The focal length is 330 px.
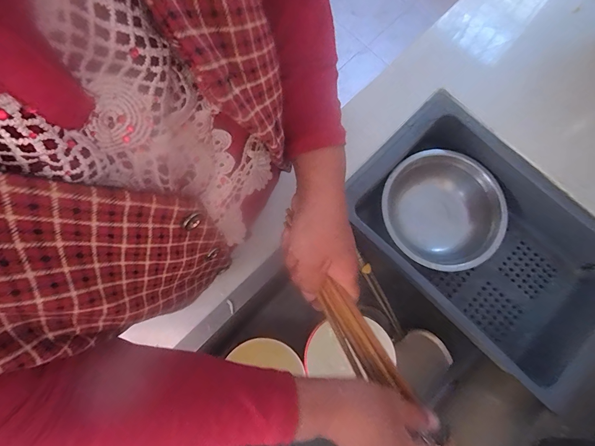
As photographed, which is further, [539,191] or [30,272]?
[539,191]

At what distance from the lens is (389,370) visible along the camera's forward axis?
337 millimetres

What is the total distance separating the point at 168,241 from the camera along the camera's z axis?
0.234m

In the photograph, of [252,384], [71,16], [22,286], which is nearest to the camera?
[71,16]

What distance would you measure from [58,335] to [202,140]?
160mm

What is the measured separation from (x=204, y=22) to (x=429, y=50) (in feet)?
4.404

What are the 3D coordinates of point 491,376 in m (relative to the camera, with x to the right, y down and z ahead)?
(0.334, 0.265, 0.568)

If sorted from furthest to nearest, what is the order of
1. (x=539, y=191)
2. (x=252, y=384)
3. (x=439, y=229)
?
(x=439, y=229) → (x=539, y=191) → (x=252, y=384)

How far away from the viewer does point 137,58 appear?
0.153 m

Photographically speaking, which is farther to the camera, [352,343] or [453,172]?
[453,172]

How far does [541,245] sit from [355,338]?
0.400 metres

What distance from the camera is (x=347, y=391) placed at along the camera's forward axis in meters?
0.306

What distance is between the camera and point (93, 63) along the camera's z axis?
0.148 m

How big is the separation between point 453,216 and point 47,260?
55.7 cm

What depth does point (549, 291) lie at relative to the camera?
1.697 feet

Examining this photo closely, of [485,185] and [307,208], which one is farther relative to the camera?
[485,185]

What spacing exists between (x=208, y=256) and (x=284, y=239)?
0.078 metres

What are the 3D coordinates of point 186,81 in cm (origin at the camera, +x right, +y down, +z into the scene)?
(-6.8, -8.7, 20.3)

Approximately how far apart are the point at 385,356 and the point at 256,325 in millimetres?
389

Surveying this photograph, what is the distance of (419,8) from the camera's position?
4.993 feet

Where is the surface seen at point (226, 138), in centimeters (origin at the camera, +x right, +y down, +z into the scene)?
(-5.3, -6.4, 24.8)

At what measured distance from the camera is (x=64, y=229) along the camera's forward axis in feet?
0.551

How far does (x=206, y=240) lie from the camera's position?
0.276 m
